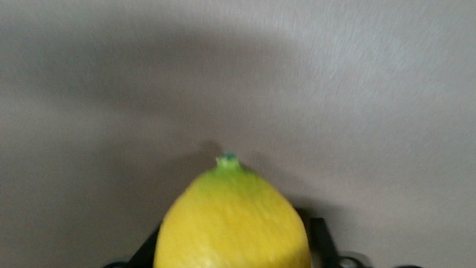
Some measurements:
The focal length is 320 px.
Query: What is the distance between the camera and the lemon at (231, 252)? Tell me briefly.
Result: Looks like 9.8 centimeters.
